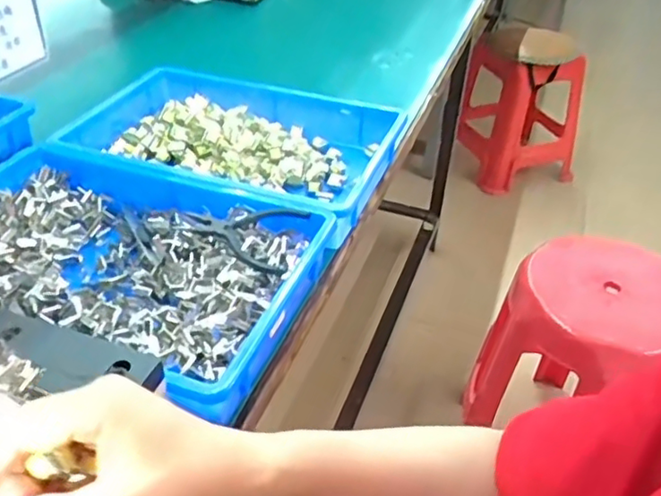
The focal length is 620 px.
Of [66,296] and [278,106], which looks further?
[278,106]

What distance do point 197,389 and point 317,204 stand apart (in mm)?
240

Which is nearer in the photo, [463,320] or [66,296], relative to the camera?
[66,296]

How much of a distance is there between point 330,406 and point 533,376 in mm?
468

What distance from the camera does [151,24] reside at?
1371 mm

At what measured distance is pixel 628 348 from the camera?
2.897 ft

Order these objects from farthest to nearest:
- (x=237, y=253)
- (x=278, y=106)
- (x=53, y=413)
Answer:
(x=278, y=106) > (x=237, y=253) > (x=53, y=413)

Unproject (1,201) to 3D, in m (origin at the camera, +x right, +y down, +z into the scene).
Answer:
(-0.334, -0.047, 0.633)

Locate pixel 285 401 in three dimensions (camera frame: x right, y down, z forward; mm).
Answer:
(-104, 353, 1434)

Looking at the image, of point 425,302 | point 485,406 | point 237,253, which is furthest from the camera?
point 425,302

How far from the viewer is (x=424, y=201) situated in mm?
2052

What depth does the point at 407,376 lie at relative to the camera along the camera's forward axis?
4.547 ft

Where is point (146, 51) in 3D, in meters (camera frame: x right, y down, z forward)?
(-0.424, -0.453, 1.440)

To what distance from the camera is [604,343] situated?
0.893 m

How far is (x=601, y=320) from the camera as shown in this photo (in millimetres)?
932

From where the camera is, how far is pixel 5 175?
2.189ft

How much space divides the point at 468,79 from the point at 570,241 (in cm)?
97.9

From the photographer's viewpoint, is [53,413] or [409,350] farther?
[409,350]

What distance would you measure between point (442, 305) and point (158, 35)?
1168 mm

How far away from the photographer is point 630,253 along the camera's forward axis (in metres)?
1.028

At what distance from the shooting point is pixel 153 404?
304 mm

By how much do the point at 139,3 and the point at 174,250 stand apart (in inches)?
35.74

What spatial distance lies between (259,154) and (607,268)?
60.1cm
